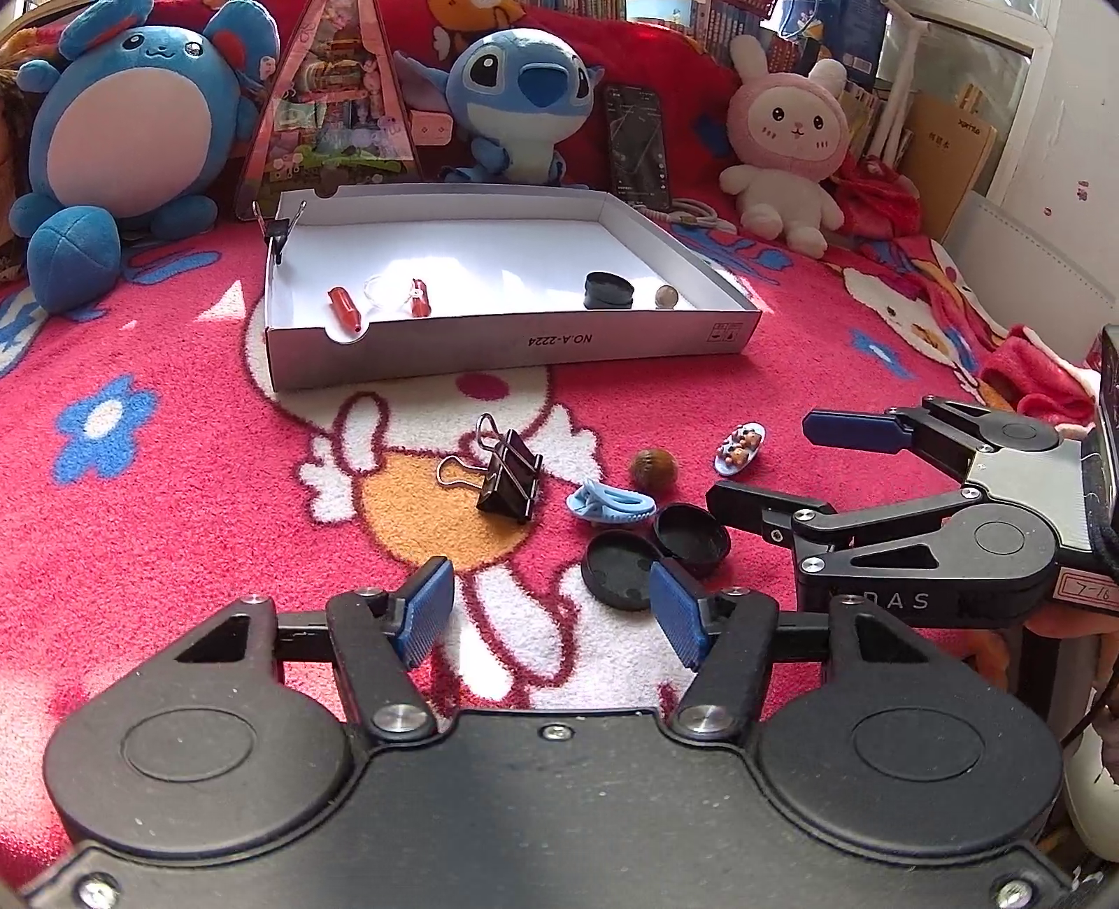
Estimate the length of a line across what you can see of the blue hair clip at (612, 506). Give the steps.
Real size ~ 3.4 cm
Endpoints: (570, 495), (648, 517)
Size in pixels = sqrt((648 - 570)**2 + (517 - 495)**2) = 81 px
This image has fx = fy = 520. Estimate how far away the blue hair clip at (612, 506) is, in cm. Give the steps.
Distance = focal length * real size / size in pixels = 520 * 3.4 / 81 = 21.8 cm
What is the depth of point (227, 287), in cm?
28.1
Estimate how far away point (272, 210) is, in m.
0.385
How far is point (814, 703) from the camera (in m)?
0.058
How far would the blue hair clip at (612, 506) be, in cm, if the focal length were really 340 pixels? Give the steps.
Distance = focal length * real size / size in pixels = 340 * 3.4 / 81 = 14.3 cm
